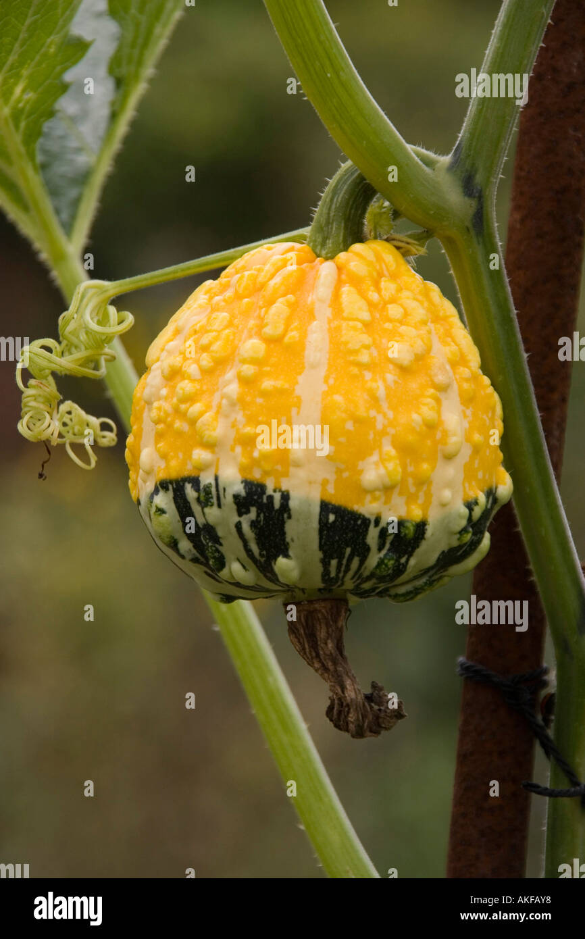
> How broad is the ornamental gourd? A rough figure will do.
4 inches.
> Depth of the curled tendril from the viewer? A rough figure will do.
16 inches.
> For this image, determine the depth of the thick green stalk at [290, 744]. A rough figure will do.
17 inches.
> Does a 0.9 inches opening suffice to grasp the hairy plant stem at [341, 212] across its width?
Yes.
